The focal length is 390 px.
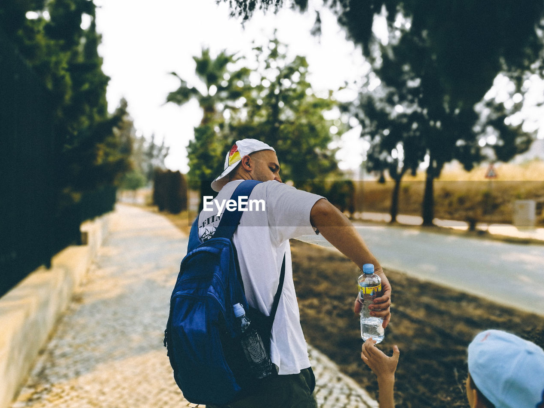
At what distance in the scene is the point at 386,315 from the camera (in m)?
1.43

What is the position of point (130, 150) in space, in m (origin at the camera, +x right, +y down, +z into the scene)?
(-15.38, -5.83, 42.26)

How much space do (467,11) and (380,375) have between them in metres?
1.91

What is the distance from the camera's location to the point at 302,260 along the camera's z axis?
7367mm

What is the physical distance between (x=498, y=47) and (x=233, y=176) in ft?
5.48

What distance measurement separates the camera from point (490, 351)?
1.23 meters

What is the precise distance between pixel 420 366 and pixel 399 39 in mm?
3252

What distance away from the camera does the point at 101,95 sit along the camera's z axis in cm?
916

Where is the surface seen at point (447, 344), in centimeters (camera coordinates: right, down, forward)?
(210, 168, 468)

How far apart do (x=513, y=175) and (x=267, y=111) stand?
1485 cm

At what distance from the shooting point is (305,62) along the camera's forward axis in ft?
12.8

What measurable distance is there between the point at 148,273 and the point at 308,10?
7.51m

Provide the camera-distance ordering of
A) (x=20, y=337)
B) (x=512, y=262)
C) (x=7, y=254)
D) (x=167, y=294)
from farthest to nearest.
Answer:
(x=512, y=262), (x=167, y=294), (x=7, y=254), (x=20, y=337)

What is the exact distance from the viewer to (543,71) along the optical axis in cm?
238

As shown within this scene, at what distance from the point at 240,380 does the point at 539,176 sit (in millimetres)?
14517

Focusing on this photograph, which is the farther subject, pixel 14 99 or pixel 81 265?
pixel 81 265

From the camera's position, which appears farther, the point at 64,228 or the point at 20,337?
the point at 64,228

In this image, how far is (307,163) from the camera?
173 inches

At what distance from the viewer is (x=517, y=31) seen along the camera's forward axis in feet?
7.00

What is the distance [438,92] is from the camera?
2586 mm

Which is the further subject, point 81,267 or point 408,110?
point 81,267

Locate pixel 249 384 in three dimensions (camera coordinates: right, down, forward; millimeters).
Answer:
(-83, 655, 1421)

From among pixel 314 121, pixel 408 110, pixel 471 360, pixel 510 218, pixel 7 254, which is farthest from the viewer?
pixel 510 218
